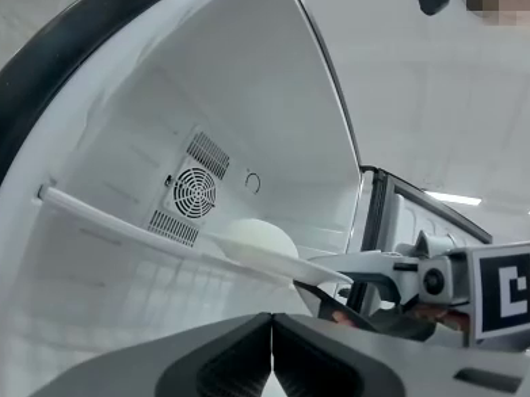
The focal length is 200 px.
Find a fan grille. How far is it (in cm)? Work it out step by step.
Position in the image: (194, 186)
Endpoints: (194, 167), (194, 217)
Size in pixels = 217 - 167 = 50 px
Real size: about 8.0 cm
Depth = focal length * real size / size in pixels = 200 * 8.0 / 50 = 32.0 cm
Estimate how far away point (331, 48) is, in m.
2.026
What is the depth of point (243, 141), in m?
0.364
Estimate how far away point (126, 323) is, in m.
0.243
